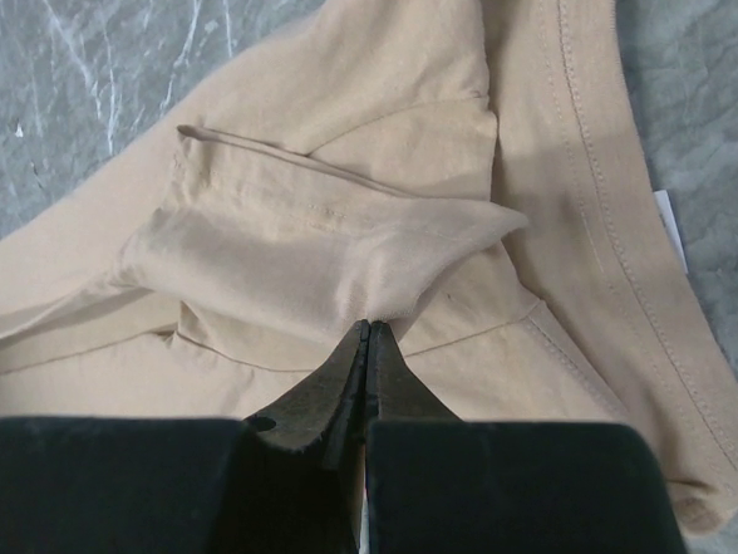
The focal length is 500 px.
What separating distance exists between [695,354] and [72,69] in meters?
0.372

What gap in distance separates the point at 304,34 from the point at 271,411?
0.534ft

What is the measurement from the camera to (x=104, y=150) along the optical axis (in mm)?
315

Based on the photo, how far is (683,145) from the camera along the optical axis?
16.0 centimetres

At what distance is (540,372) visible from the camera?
0.192 m

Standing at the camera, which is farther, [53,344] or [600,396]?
[53,344]

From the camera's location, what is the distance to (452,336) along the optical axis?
210mm

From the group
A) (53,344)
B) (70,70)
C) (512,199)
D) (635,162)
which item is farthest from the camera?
(53,344)

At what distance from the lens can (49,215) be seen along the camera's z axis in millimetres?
346

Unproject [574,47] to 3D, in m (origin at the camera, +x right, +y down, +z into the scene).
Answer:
(0.069, -0.077, 0.162)

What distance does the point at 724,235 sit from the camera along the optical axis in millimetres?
159

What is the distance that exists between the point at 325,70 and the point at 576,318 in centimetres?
13.8

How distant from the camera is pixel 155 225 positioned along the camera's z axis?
0.262 m

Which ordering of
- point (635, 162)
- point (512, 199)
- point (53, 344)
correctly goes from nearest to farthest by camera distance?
point (635, 162), point (512, 199), point (53, 344)

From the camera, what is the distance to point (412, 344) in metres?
0.221

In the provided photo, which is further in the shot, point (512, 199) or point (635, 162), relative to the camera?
point (512, 199)

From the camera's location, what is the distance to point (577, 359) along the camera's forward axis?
18.4 cm

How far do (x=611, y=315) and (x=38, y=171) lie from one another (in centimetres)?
38.2

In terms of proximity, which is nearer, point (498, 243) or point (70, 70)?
point (498, 243)

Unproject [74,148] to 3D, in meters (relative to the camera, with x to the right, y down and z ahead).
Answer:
(-0.194, -0.085, 0.331)

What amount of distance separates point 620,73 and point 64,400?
0.435 m

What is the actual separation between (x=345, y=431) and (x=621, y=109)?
0.148 m

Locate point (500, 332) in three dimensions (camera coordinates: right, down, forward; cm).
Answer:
(5.3, 2.2, 19.9)
